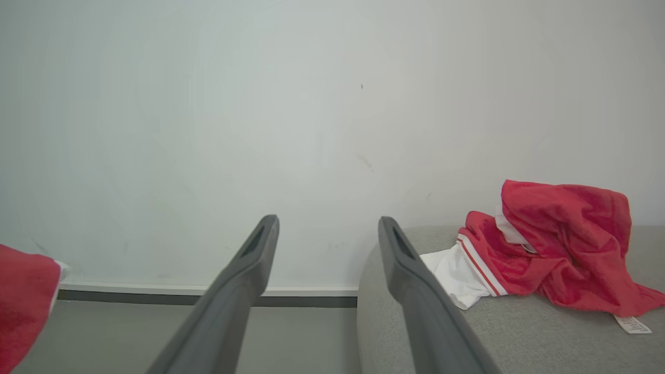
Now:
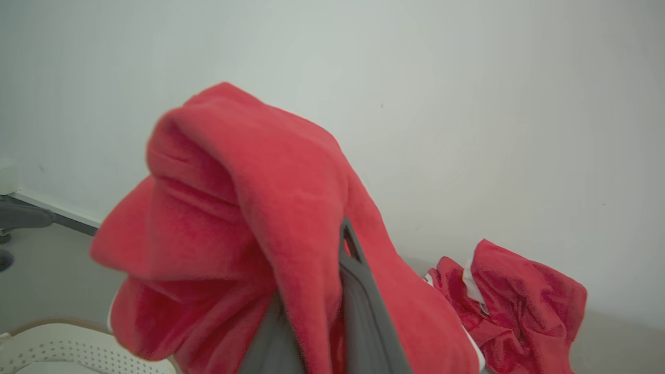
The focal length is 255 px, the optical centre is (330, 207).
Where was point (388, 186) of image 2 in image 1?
[390, 163]
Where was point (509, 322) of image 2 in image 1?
[558, 252]
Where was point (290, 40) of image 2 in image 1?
[253, 50]
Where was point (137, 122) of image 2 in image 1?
[126, 175]
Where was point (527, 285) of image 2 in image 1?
[566, 209]
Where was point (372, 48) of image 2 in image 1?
[335, 33]
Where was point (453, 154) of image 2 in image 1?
[443, 113]
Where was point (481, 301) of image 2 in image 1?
[522, 242]
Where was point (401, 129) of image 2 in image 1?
[386, 104]
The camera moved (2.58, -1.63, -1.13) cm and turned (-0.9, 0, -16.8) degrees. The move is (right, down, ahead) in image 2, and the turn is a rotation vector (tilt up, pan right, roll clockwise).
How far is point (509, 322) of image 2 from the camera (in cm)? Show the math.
Same point in image 1: (558, 252)
Lens distortion: too large to triangulate
Depth by eye ≈ 31.3 cm
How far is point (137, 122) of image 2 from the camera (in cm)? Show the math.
Same point in image 1: (126, 175)
Lens distortion: small
Without the rotation = (126, 175) rotated by (0.9, 0, 16.8) degrees = (144, 113)
Disparity in y = 113 - 122 = -9 px, too small to triangulate
Depth by eye ≈ 61.1 cm
